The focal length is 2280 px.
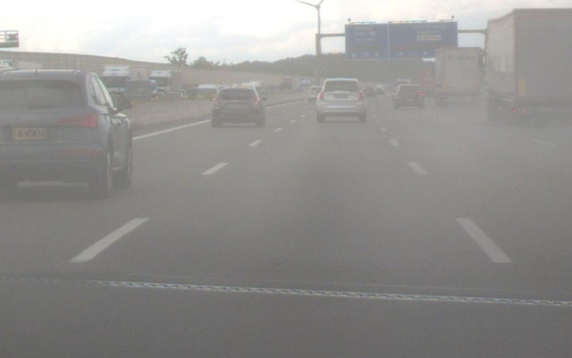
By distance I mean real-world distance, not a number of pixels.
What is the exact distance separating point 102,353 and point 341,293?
13.4 ft

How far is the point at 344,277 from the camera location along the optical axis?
1793cm

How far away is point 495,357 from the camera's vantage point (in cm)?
1267

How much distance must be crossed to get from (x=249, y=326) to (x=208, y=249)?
20.6 ft

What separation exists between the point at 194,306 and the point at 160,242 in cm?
605

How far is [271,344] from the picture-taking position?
13.3 metres

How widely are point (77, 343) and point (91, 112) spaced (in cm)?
1379

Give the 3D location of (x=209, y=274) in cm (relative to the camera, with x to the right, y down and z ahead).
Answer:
(-61, 75, 1815)

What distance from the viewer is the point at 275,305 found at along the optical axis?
15.6 meters

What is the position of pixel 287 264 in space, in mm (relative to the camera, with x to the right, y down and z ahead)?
(9, 699, 18960)

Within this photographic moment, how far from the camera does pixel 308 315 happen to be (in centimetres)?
1490

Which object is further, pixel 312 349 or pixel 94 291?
pixel 94 291

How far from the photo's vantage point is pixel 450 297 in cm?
1627

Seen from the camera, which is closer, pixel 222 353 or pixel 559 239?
pixel 222 353

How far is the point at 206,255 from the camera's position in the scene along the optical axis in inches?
778

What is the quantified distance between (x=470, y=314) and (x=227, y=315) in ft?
5.31

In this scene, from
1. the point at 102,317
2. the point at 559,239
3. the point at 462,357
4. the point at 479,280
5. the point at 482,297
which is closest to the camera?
the point at 462,357

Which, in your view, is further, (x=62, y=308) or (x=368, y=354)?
(x=62, y=308)

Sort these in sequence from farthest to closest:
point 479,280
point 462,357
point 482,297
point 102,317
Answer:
point 479,280, point 482,297, point 102,317, point 462,357

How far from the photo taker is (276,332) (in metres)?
14.1

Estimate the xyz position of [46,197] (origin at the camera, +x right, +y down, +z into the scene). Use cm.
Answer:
(-282, 22, 2695)

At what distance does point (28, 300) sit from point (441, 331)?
3531mm

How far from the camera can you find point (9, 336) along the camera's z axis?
13.6 meters
